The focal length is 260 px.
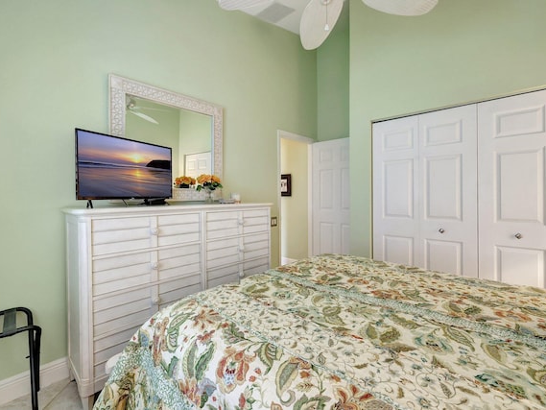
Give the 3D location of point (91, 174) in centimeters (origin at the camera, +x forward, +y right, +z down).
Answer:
(171, -119, -20)

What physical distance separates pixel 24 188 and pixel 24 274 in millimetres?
559

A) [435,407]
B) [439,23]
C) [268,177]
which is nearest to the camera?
[435,407]

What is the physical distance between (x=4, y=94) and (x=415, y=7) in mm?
2603

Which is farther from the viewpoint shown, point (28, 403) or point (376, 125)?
point (376, 125)

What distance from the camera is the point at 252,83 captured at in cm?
322

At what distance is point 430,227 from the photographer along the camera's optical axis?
265cm

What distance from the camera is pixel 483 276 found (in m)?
2.37

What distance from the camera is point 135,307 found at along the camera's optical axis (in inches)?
68.5

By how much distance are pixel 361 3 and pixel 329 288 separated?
10.3 ft

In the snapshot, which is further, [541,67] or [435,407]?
[541,67]

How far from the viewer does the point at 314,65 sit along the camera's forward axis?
4.05 meters

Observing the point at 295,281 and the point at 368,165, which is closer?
the point at 295,281

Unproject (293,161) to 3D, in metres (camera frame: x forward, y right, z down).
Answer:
(4.64, 0.35, -0.76)

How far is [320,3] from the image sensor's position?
171cm

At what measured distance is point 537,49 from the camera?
210 centimetres

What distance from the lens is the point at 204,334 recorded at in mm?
967

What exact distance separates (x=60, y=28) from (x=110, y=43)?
1.02 ft

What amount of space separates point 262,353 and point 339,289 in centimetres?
69

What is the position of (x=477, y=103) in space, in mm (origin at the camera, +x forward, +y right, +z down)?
(2369, 1801, -898)

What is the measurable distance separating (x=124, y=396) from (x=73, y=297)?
2.83 feet

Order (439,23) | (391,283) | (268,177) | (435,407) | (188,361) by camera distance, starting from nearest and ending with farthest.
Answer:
(435,407) → (188,361) → (391,283) → (439,23) → (268,177)

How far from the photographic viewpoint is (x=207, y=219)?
2.19 m
